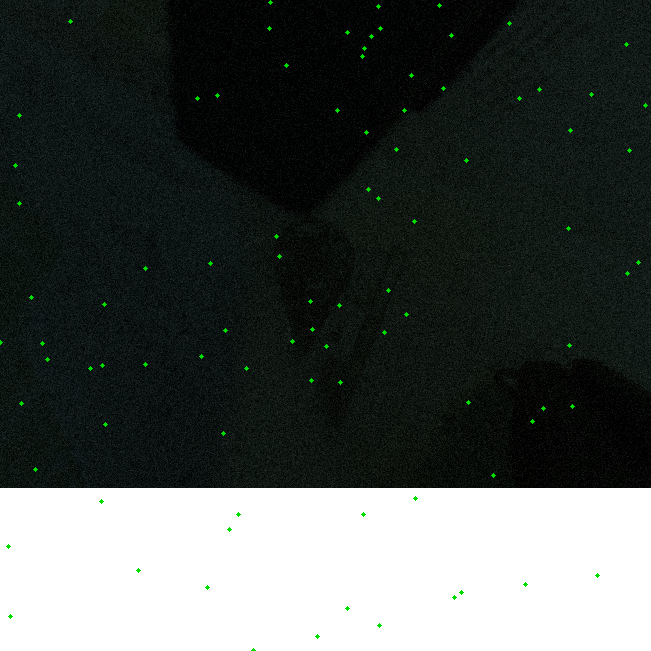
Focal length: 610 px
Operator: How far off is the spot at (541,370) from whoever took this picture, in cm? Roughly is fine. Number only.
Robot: 11
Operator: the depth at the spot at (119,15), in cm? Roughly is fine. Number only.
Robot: 36
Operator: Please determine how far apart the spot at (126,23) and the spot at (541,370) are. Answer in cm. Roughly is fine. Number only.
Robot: 33
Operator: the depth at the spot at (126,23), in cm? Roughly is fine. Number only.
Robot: 36
